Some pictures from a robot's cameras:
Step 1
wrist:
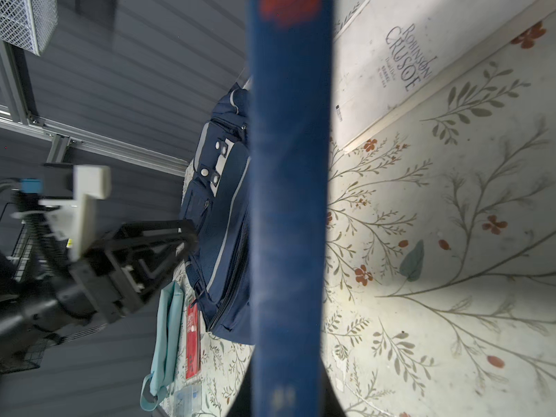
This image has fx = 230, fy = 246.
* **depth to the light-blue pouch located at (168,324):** 64 cm
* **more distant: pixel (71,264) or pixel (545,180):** Pixel (71,264)
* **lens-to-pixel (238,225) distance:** 34 cm
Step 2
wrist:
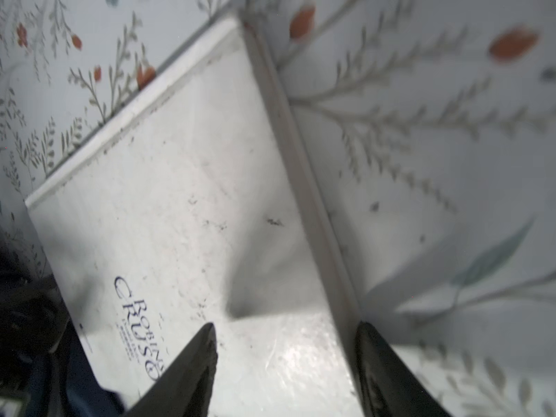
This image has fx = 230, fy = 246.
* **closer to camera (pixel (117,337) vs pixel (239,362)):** Pixel (239,362)
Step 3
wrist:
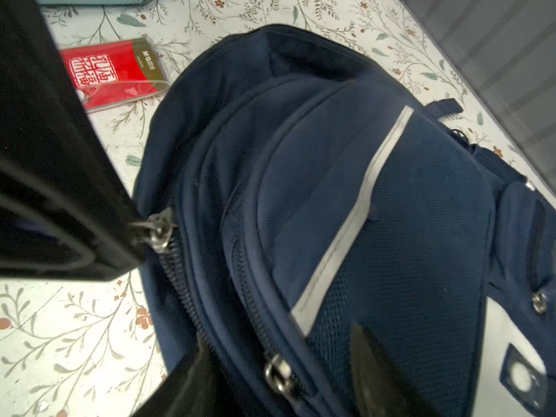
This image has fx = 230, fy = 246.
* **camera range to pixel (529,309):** 17 cm
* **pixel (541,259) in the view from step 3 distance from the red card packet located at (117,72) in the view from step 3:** 43 cm
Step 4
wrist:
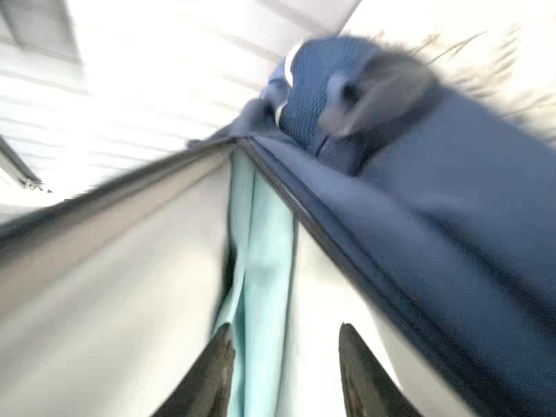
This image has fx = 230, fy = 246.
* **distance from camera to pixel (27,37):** 28 cm
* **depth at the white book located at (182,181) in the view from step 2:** 11 cm
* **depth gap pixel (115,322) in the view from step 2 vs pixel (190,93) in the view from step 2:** 7 cm
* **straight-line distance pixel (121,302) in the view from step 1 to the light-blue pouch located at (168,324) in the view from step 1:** 47 cm
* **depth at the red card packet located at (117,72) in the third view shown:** 25 cm
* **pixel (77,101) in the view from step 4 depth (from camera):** 38 cm
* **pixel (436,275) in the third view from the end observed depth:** 8 cm
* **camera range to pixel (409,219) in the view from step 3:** 14 cm
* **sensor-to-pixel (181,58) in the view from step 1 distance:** 56 cm
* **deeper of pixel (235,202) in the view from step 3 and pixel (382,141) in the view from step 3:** Pixel (382,141) in the view from step 3
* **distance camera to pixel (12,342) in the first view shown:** 23 cm
